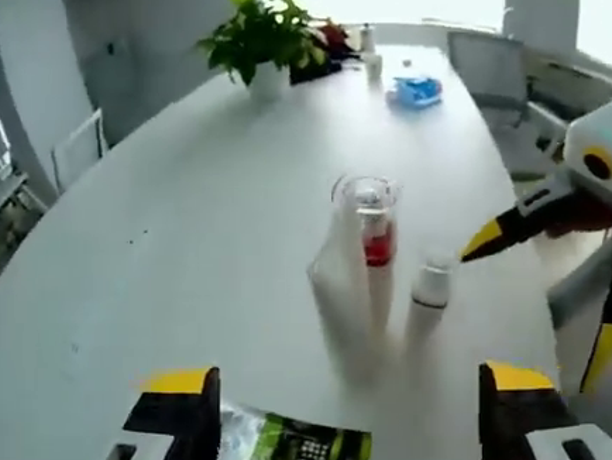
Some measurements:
camera depth of the potted green plant at (x=265, y=35): 71.1 centimeters.
the spot at pixel (x=219, y=34)–the white round table at (x=182, y=247) distance: 69.0 centimeters.
the spot at pixel (x=406, y=346) distance to camera: 25.6 centimeters.
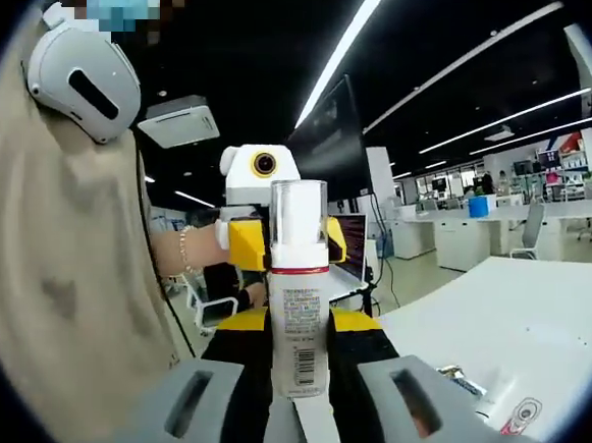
camera depth of the spot at pixel (x=473, y=127): 330.7 centimeters.
the foam pump bottle at (x=298, y=296)–the spot at pixel (x=455, y=252) distance: 310.7 centimeters.
the foam pump bottle at (x=298, y=296) distance to camera: 9.1 centimeters.
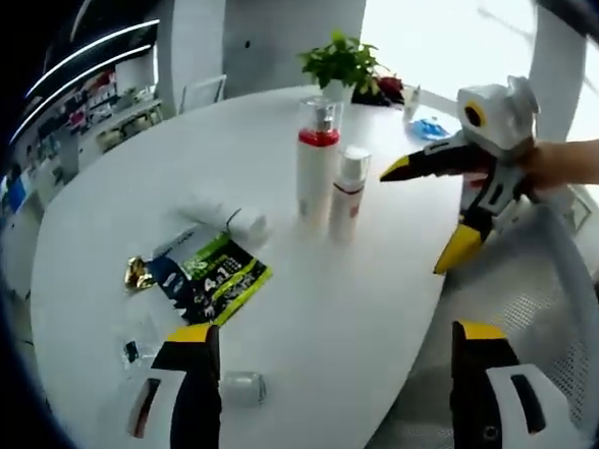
camera depth of the shorter white bottle at (x=347, y=191): 22.0 centimeters.
the tall white bottle at (x=317, y=166)–the potted plant at (x=339, y=62) distance: 80.6 centimeters.
the tall white bottle at (x=317, y=166) distance to camera: 23.1 centimeters.
